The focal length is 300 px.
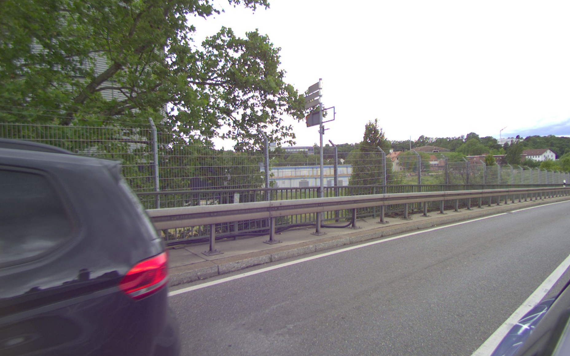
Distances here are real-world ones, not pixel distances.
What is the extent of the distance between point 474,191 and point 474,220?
2.92 metres

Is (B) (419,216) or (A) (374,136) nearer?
(B) (419,216)

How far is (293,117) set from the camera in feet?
35.3

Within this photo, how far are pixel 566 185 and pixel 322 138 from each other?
28.6 meters

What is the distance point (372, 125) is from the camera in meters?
14.5

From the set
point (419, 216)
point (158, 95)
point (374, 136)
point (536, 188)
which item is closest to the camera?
point (158, 95)

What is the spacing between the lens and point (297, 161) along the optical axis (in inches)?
302

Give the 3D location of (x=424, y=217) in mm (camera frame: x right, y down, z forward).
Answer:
(4411, 1196, 9755)

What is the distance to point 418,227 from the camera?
8.63 m

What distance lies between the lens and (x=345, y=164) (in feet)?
29.3

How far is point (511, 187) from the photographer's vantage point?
16.1 meters

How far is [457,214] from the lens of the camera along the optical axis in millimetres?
11022

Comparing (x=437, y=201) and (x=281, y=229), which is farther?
(x=281, y=229)

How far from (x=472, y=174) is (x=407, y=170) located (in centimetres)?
620

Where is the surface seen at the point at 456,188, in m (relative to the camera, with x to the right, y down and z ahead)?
(7.63, 0.44, 13.66)

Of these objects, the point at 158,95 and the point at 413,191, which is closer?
the point at 158,95

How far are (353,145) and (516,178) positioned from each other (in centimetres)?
1684

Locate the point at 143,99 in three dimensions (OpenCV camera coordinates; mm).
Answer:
(-3459, -1844, 7366)

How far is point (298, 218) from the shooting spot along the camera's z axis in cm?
733

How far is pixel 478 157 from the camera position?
16.2 m

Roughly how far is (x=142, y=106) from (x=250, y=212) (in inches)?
165

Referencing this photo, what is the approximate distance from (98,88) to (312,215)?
20.5 ft

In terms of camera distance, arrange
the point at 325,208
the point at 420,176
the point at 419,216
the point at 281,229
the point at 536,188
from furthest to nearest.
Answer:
the point at 281,229 → the point at 536,188 → the point at 420,176 → the point at 419,216 → the point at 325,208
